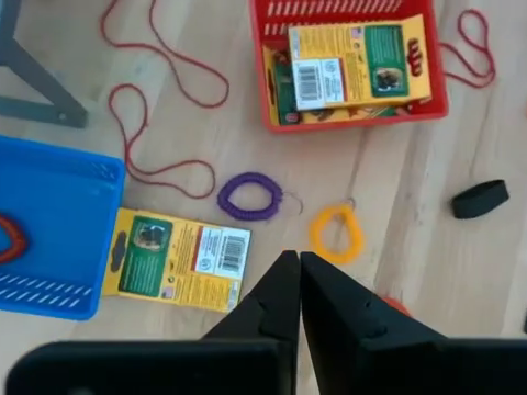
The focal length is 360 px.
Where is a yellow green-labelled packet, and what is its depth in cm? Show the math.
Position in the image: (175, 261)
Opposite edges: (170, 302), (184, 218)
Size in pixels = sqrt((184 - 170)^2 + (302 - 218)^2) = 85 px
Physical size ≈ 6.9 cm
Depth = focal length * physical size / size in pixels = 360 * 6.9 / 85 = 29.2 cm
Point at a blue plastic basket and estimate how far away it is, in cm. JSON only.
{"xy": [2, 232], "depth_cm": 28.3}
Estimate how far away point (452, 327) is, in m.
0.335
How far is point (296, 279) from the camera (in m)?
0.084
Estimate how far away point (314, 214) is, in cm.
32.3
